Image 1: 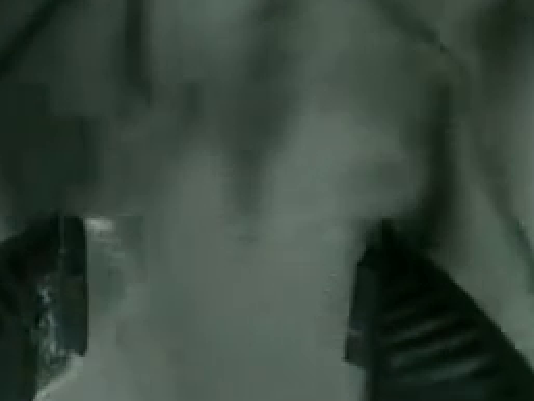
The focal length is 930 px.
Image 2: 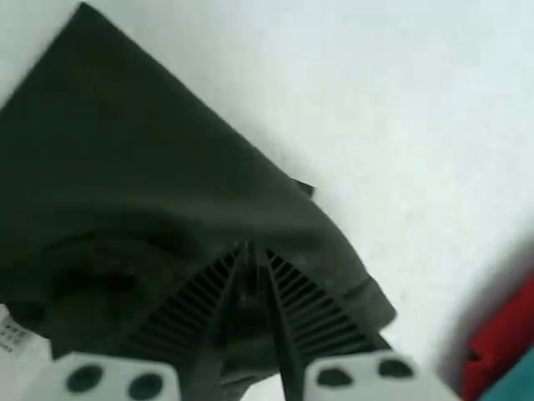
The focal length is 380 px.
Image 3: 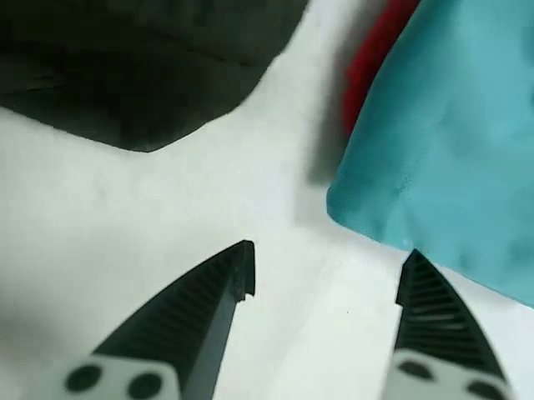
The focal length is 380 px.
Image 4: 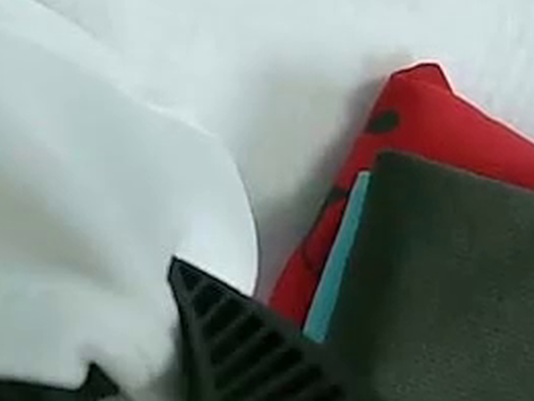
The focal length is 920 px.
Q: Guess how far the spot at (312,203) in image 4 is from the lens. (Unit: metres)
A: 0.249 m
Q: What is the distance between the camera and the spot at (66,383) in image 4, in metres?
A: 0.109 m
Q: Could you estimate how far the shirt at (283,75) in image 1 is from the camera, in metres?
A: 0.137 m
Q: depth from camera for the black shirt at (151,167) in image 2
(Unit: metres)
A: 0.171 m
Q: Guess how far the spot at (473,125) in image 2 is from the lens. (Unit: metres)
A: 0.185 m
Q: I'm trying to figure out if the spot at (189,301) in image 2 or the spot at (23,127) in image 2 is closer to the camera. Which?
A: the spot at (189,301) in image 2
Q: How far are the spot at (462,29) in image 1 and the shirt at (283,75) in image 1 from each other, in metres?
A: 0.026 m
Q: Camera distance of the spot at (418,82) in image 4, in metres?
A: 0.246 m
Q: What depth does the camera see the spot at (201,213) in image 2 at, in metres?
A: 0.169 m
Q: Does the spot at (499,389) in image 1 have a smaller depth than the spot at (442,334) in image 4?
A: yes
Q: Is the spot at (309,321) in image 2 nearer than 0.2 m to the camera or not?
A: yes
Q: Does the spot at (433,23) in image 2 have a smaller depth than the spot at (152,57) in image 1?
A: no
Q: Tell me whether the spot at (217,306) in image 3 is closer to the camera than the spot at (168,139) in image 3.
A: yes
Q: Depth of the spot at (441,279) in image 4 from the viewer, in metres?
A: 0.197 m
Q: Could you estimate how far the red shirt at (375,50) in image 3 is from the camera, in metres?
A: 0.172 m
